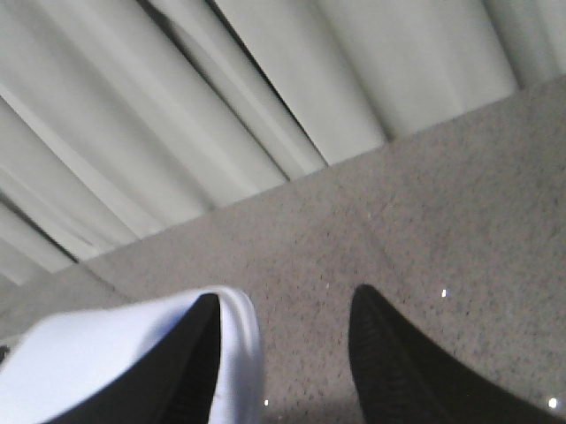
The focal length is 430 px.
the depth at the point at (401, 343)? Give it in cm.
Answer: 8.3 cm.
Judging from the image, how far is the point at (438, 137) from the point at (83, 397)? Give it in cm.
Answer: 47.6 cm.
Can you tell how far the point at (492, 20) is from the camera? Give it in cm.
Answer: 48.2 cm.
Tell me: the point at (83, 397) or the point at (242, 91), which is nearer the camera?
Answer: The point at (83, 397).
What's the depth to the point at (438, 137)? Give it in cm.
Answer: 54.3 cm.
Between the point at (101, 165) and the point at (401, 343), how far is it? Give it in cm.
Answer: 72.4 cm.
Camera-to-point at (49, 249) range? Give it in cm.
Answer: 99.0 cm.
